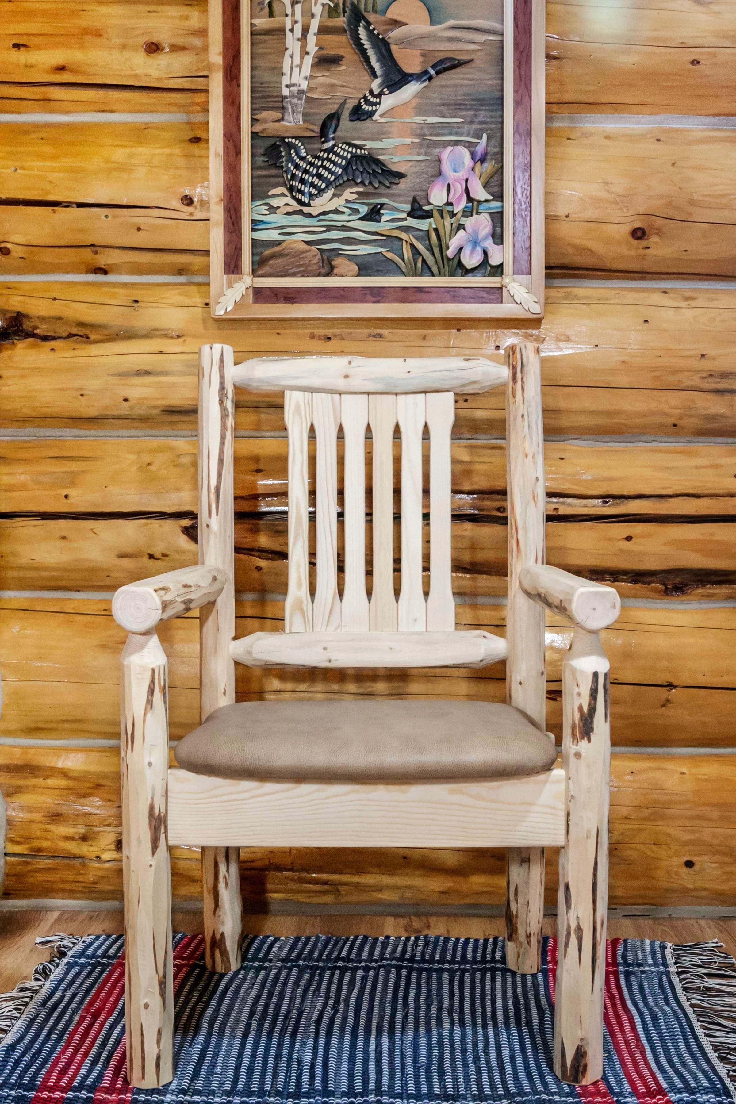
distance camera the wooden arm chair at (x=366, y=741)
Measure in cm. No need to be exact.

About 150 centimetres.

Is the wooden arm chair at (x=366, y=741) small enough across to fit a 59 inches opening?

Yes.

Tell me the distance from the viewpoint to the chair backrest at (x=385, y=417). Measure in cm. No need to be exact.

About 186 centimetres.

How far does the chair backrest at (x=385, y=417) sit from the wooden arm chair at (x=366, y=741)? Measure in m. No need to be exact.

About 0.63 metres.

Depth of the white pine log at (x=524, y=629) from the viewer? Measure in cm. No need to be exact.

About 179 centimetres.

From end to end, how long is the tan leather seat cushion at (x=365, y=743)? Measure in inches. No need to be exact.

About 21 inches.

